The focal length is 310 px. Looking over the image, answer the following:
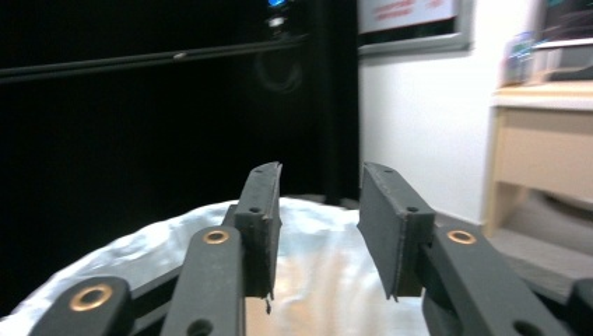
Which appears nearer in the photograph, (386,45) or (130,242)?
(130,242)

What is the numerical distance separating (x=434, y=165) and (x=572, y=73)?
2.232 ft

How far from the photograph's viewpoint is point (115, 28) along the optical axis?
1.075m

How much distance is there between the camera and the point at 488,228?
1.517m

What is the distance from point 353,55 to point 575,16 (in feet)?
3.074

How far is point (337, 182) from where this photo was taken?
5.914ft

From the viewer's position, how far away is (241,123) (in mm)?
1495

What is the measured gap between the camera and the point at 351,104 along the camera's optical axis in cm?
158.3

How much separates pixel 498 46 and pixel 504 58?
0.064 meters

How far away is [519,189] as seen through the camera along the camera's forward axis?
168.3 centimetres

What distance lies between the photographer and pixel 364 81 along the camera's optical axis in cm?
174.7

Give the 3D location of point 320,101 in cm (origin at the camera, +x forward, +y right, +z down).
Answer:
(158.8, 13.2, -34.5)

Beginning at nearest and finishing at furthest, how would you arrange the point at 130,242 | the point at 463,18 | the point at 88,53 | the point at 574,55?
the point at 130,242 → the point at 88,53 → the point at 463,18 → the point at 574,55

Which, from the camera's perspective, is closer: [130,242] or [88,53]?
[130,242]

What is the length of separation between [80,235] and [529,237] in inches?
79.18

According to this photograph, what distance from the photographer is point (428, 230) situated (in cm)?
7.4

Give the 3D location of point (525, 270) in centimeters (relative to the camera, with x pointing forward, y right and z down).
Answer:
(129.5, 98.5, 44.3)

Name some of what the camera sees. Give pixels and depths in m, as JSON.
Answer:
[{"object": "bag", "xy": [139, 252], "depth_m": 0.247}]
